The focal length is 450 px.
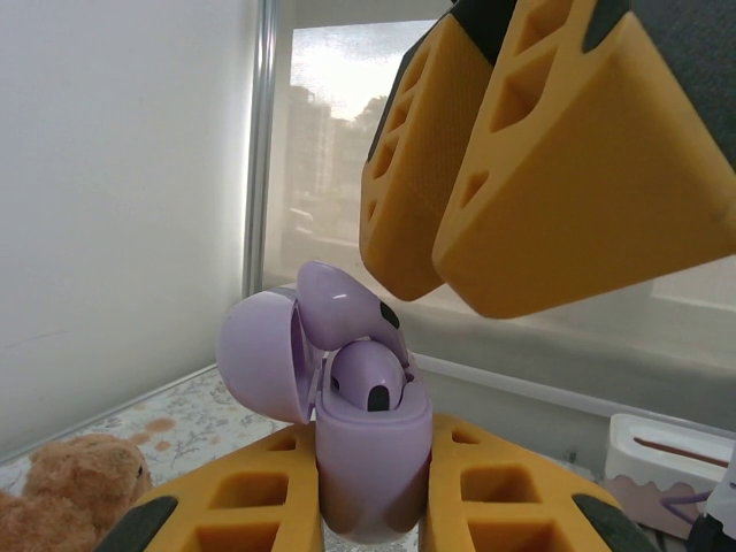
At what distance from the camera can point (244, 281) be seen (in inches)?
37.17

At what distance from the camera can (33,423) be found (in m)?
0.631

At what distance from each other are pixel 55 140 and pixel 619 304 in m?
0.856

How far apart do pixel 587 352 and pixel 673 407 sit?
14.8cm

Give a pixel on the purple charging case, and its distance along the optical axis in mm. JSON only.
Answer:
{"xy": [370, 461], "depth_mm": 69}

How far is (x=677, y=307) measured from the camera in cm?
69.0

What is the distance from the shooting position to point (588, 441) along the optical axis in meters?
0.765

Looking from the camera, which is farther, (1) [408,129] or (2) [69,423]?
(2) [69,423]

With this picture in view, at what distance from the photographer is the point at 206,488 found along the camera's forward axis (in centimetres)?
6.6

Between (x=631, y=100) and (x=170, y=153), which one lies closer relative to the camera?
(x=631, y=100)

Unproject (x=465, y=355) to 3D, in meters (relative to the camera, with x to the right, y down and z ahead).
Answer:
(0.190, 0.148, 0.841)

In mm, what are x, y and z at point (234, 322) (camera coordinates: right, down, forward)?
(-22, 8, 79)

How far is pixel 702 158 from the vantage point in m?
0.053

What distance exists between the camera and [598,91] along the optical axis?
51mm

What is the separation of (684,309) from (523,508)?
78.5 cm

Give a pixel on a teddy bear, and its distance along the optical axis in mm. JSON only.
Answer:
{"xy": [69, 496], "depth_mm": 400}

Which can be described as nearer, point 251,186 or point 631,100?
point 631,100

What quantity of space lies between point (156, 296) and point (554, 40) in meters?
0.818

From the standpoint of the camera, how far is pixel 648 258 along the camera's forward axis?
0.200 feet
